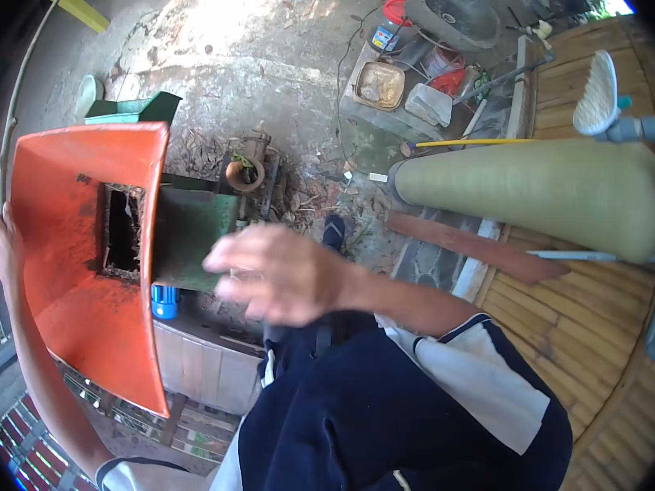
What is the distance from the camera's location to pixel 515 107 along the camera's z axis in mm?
736

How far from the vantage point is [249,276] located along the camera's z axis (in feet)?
0.692

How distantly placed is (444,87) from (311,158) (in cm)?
86.3

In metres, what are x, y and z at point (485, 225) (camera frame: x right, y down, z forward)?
(0.572, -0.077, 0.781)

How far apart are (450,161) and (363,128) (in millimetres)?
757

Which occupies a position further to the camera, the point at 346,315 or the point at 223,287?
the point at 346,315

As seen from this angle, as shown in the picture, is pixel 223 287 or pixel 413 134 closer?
pixel 223 287

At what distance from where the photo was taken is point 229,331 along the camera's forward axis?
1434mm

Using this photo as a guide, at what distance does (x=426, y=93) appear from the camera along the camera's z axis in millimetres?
988

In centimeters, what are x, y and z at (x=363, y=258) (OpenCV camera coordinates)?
(21.4, 7.8, 148.6)

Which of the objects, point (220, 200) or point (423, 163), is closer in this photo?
point (220, 200)

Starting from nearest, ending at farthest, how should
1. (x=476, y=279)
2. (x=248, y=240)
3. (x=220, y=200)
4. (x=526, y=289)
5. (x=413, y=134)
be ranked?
(x=248, y=240)
(x=220, y=200)
(x=526, y=289)
(x=476, y=279)
(x=413, y=134)

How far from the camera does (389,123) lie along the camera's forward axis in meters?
1.253

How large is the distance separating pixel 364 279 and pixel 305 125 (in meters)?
1.223

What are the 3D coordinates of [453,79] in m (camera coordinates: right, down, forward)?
(0.672, -0.907, 1.016)

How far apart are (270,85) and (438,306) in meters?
1.429

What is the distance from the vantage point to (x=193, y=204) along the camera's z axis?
1.373 ft

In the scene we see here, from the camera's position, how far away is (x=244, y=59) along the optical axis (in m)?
1.158

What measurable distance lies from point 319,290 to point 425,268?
104.7cm

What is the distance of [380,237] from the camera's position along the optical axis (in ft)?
4.862

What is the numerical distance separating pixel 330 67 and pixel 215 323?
1701 millimetres

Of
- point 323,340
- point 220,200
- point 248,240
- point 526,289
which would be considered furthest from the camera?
point 526,289

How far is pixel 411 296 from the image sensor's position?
33.0cm
